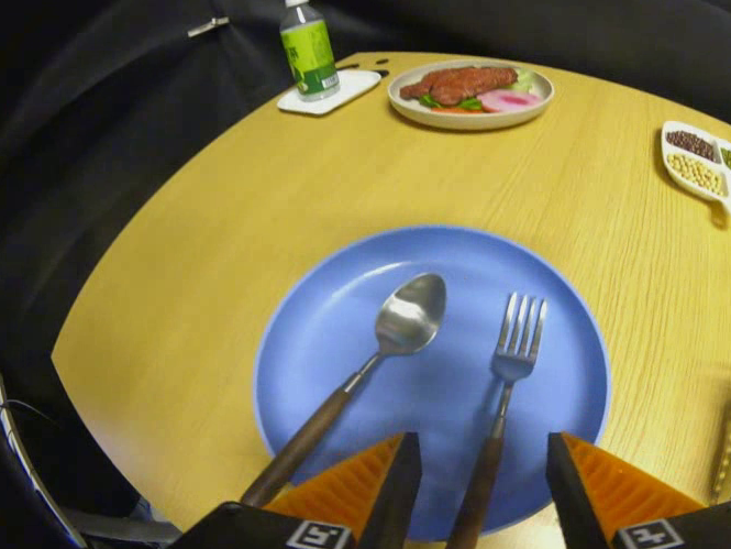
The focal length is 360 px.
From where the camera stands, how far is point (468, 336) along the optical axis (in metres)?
0.206

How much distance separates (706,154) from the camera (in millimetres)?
253

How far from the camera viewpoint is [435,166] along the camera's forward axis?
1.067 feet

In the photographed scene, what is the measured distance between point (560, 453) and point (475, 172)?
10.92 inches

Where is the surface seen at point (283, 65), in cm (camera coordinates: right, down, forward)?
(-27.7, -61.8, 78.5)

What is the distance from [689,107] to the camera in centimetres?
35.5

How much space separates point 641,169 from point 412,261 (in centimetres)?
26.1

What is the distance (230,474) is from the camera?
197mm

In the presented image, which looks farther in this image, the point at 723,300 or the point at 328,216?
the point at 328,216

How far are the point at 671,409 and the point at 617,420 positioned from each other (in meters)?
0.039

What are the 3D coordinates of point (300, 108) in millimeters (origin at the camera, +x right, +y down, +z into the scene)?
(-116, -275, 478)

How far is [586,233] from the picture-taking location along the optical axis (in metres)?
0.237

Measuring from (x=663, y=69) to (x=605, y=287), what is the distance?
0.503 metres

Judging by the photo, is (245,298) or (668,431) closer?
(668,431)

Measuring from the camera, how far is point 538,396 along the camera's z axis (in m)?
0.169

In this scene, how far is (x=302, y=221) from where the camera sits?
0.319 meters

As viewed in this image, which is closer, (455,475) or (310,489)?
(310,489)

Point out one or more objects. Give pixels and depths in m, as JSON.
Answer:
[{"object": "blue plate", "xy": [327, 331], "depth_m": 0.233}]
